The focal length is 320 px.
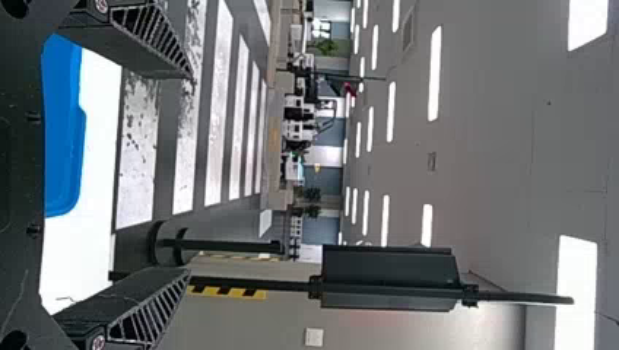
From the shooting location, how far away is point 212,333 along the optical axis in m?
2.183

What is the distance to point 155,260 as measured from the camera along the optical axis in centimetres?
205.5

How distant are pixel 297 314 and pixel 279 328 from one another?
160 mm

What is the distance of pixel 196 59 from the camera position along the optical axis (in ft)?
8.911

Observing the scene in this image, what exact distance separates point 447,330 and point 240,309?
1.470 meters

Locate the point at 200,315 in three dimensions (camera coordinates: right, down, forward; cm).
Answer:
(-75.5, 98.6, 216.9)

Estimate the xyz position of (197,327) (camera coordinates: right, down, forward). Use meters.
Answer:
(-0.776, 1.068, 2.170)

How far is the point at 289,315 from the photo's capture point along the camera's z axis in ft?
7.217

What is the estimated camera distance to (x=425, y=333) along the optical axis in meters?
2.206

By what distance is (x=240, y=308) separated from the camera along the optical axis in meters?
2.197

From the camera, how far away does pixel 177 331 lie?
2166mm

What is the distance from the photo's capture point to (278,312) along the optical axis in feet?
7.245

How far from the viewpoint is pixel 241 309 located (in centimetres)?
219.9

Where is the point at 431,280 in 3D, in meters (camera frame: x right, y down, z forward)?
(0.571, 0.507, 1.483)
